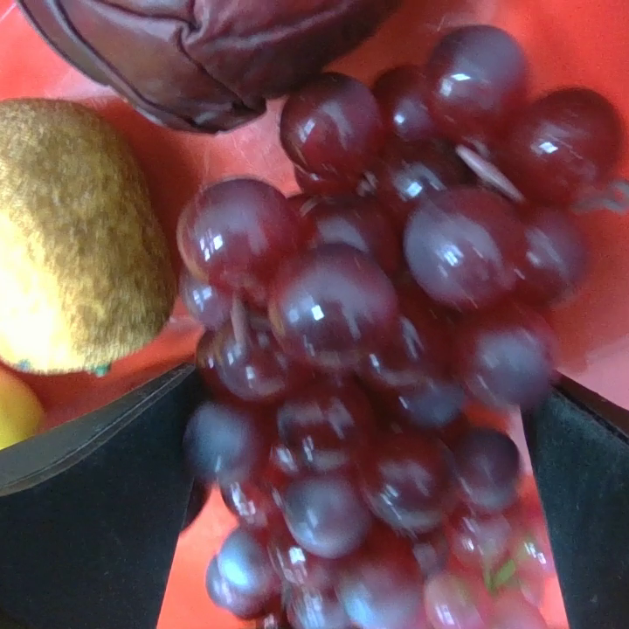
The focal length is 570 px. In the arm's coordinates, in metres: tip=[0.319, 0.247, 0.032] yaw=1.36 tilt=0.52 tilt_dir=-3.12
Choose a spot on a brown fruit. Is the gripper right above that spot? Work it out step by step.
Brown fruit: pixel (23, 193)
Spot straight below the gripper: (361, 377)
Error right in the picture ≈ -0.066 m
Error up in the picture ≈ 0.051 m
Picture right, in the arm's axes = (cos(yaw), sin(yaw)) = (cos(1.36), sin(1.36)) = (0.209, 0.978)
Picture up, in the arm's axes = (-sin(yaw), cos(yaw)) = (-0.978, 0.209)
Move = error right · picture right + error up · picture up = -0.066 · (0.209, 0.978) + 0.051 · (-0.978, 0.209) = (-0.064, -0.054) m
New position = tip + move = (0.319, 0.247) + (-0.064, -0.054) = (0.255, 0.193) m
Distance to move = √((-0.064)² + (-0.054)²) = 0.084 m
Lined up (within 0.02 m)? 0.084 ≥ 0.02, so no
